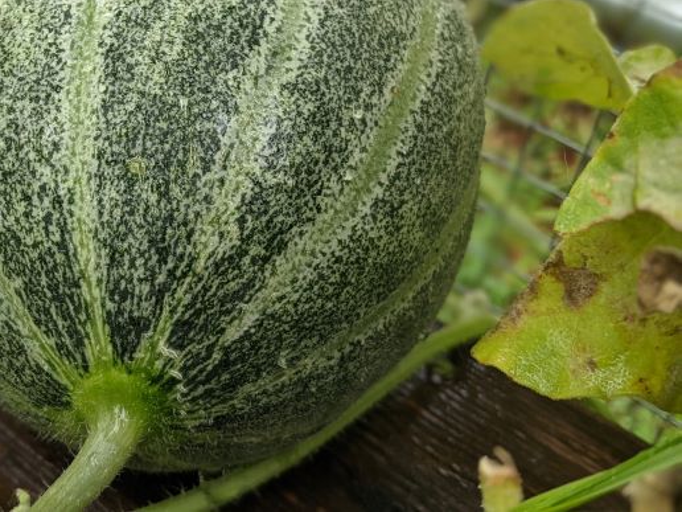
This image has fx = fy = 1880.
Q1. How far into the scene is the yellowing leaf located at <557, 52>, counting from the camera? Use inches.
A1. roughly 19.5 inches

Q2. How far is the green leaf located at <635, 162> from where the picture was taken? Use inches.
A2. roughly 15.5 inches

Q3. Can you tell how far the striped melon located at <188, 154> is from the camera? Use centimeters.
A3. roughly 39.4 centimeters

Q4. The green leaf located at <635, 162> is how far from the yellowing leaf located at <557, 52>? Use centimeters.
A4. roughly 10.5 centimeters

